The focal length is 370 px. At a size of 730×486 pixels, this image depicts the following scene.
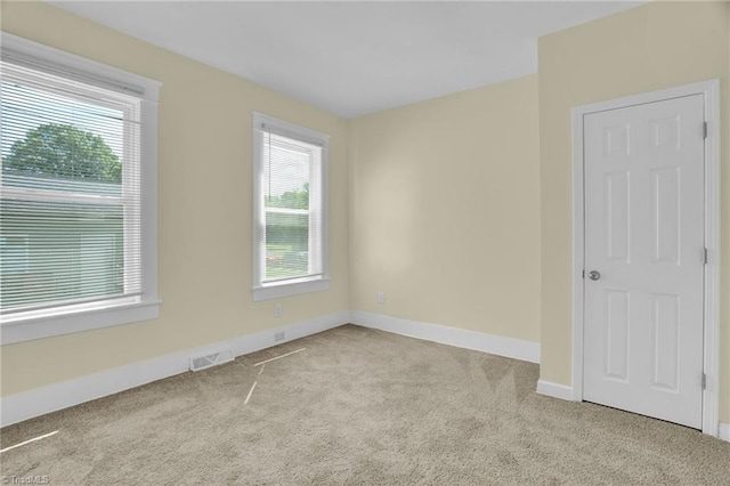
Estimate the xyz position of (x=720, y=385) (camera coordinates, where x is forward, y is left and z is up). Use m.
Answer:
(2.20, -2.11, -0.84)

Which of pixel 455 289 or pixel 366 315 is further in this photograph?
pixel 366 315

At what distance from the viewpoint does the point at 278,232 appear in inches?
161

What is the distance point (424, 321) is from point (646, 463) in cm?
244

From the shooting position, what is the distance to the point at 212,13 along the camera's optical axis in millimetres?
2557

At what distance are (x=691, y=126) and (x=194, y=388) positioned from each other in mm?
3844

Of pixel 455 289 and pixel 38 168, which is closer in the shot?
pixel 38 168

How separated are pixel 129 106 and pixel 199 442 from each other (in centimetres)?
247

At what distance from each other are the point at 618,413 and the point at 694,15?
101 inches

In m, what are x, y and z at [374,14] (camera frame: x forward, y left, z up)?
(2.55, -0.07, 1.57)

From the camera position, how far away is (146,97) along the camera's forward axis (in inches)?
115

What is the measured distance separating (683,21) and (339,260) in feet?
12.4

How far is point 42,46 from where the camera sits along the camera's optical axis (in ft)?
7.91

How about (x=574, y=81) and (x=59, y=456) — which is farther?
(x=574, y=81)

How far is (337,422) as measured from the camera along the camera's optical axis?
2.37 metres

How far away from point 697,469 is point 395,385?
181 cm

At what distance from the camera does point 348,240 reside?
4.93m

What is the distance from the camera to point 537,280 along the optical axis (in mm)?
3479

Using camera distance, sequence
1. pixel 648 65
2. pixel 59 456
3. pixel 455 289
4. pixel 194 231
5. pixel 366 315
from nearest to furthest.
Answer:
pixel 59 456 < pixel 648 65 < pixel 194 231 < pixel 455 289 < pixel 366 315

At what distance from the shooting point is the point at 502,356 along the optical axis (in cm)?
362

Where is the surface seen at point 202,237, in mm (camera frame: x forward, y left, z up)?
(3328, 1458, 46)

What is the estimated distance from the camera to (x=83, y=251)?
264 centimetres

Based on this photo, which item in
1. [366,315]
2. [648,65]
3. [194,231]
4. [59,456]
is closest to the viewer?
[59,456]
